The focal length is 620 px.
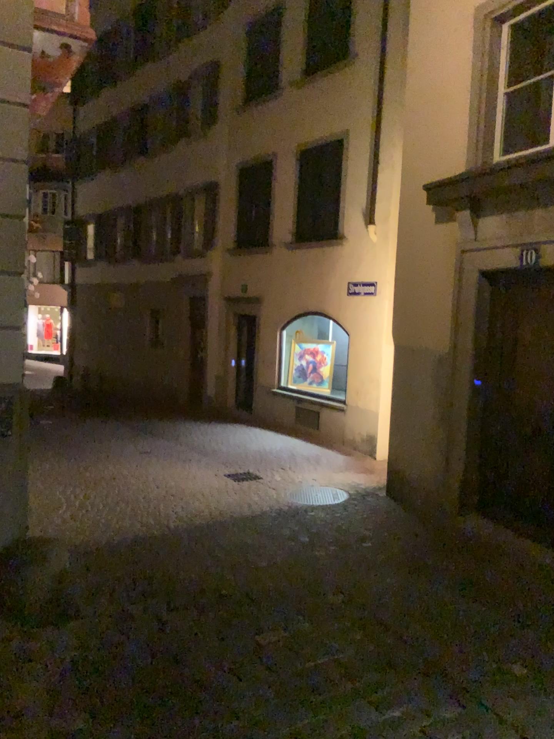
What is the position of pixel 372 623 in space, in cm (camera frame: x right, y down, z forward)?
(56, 153, 360)

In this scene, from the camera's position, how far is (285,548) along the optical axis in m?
4.86

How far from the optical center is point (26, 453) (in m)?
3.63

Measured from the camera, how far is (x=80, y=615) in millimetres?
3643

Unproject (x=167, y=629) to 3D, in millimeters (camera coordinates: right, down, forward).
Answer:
(-615, 1519, 3500)

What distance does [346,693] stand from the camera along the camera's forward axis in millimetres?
2877

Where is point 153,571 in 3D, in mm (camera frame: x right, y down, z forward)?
(-870, 1487, 4367)

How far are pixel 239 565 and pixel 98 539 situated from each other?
1239 millimetres

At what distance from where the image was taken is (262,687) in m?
2.90

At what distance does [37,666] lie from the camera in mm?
3020

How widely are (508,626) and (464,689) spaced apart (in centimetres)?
82

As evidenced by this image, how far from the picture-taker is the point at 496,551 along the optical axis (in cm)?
482

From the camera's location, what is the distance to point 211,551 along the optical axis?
4.78 meters

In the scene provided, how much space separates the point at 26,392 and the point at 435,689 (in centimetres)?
274

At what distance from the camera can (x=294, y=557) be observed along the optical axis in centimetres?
468
